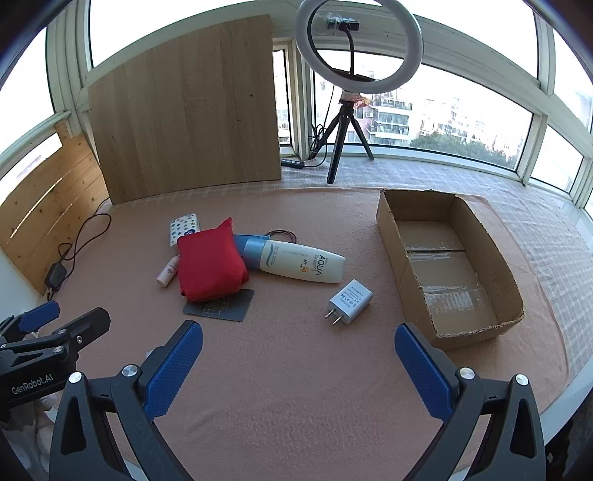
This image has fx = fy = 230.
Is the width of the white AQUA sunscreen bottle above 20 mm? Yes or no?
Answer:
Yes
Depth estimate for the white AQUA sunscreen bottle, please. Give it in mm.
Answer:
Roughly 312 mm
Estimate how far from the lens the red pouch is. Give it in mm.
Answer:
Roughly 292 mm
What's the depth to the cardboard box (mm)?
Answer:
Roughly 284 mm
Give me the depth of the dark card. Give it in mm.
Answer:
Roughly 296 mm
